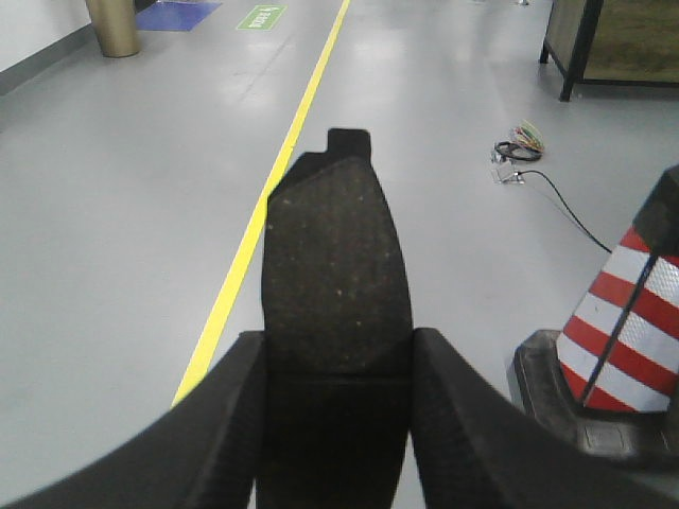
From the viewpoint of this photo, the point at [589, 180] is 6.9 feet away.
Between the point at [178, 115] and the point at [11, 293], the one closer to the camera is the point at [11, 293].
The real-world distance between the point at [403, 481] and the point at [11, 293] is approximately 4.2 feet.
The point at [233, 187] lies at roughly 6.8 feet from the camera.
